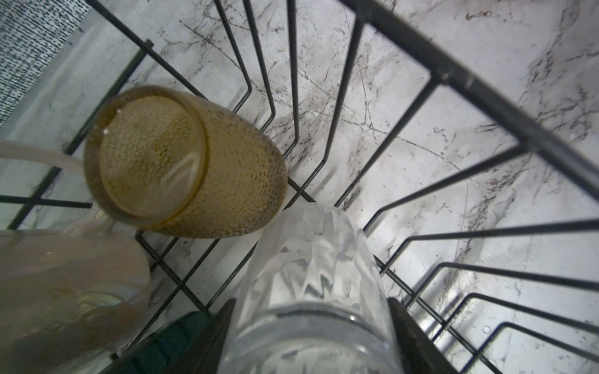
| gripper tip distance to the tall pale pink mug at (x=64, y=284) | 4.9 inches |
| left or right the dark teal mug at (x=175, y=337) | left |
